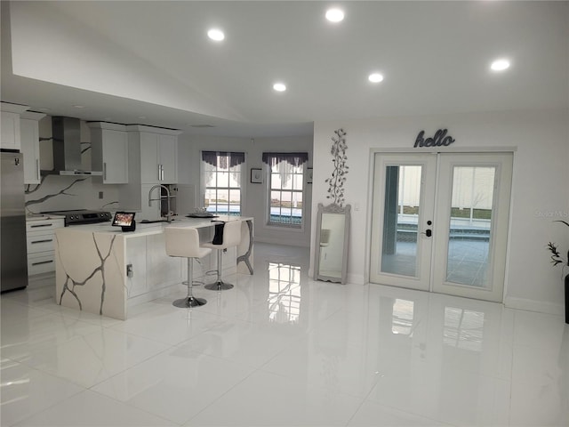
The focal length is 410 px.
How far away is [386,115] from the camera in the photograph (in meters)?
5.75

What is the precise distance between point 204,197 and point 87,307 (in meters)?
5.13

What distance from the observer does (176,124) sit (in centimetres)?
726

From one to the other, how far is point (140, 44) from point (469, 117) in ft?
13.5

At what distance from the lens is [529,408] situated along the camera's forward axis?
295cm

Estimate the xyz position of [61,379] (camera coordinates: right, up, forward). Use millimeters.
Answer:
(-1756, -1307, 3207)

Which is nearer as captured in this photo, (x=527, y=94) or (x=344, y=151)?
(x=527, y=94)

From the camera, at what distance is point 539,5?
130 inches

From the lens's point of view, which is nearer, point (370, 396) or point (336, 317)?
point (370, 396)

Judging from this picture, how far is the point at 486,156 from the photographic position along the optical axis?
5.45m

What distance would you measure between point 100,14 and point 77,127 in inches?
134

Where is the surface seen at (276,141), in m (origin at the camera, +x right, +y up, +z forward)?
(-0.17, 1.65, 9.37)

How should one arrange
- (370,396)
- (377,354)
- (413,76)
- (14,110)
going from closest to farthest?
(370,396)
(377,354)
(413,76)
(14,110)

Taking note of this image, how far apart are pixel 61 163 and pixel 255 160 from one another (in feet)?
13.8

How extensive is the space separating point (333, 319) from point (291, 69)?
2.92 metres

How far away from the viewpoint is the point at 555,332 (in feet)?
14.7

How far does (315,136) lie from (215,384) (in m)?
4.24

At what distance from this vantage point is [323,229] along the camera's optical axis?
6410 mm

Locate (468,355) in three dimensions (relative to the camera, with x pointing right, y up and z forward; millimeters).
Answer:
(1730, -1336, 3832)

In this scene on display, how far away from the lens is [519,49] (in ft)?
12.6

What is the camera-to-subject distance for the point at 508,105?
195 inches

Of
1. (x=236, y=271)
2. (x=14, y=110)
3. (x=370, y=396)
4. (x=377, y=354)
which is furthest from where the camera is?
(x=236, y=271)

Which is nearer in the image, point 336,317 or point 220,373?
point 220,373
